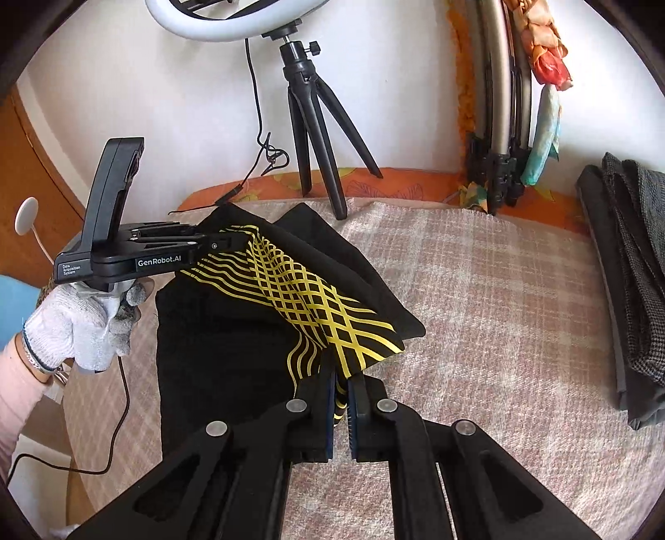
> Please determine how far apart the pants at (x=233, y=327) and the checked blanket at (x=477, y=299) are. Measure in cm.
Estimated: 19.8 centimeters.
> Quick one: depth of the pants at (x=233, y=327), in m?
Estimated at 0.201 meters.
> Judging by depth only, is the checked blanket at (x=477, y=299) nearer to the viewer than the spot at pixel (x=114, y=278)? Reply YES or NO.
NO
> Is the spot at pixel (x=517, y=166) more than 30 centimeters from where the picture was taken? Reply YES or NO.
NO
